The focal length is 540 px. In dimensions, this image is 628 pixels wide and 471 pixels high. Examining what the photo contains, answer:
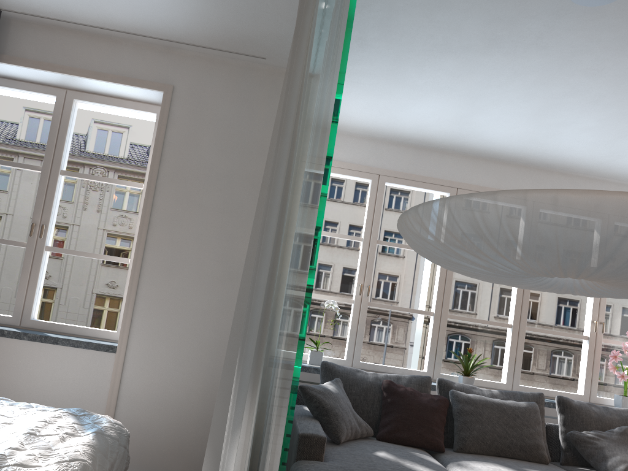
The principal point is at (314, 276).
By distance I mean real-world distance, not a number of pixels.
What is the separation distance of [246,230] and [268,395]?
6.37 feet

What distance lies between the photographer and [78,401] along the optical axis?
3.38 meters

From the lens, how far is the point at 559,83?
3.28m

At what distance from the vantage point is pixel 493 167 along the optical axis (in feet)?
15.5

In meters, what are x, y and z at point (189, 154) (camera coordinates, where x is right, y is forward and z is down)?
(-0.82, 3.55, -0.80)

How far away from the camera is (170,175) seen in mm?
3531

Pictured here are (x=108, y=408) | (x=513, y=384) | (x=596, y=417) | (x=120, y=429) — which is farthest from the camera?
(x=513, y=384)

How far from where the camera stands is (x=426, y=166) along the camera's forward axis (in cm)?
467

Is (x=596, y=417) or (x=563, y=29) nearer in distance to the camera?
(x=563, y=29)

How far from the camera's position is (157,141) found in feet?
11.6

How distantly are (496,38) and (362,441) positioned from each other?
248 cm

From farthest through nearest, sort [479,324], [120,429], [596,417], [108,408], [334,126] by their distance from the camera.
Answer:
1. [479,324]
2. [596,417]
3. [108,408]
4. [120,429]
5. [334,126]

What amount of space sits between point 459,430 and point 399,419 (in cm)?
42

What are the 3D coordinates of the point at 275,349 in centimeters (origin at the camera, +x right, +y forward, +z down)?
(-14, 191, 26)

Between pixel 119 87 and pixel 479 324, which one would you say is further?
pixel 479 324

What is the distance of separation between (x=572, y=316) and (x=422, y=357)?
14.2m

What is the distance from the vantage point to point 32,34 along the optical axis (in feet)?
11.6

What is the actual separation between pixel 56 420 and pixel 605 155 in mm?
4226

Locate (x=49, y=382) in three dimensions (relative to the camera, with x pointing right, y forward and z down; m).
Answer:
(-1.64, 3.37, 0.66)

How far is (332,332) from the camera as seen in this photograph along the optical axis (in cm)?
5971

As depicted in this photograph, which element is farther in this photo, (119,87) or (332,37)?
(119,87)

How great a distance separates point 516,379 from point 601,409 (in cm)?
71

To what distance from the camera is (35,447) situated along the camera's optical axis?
1.96 metres
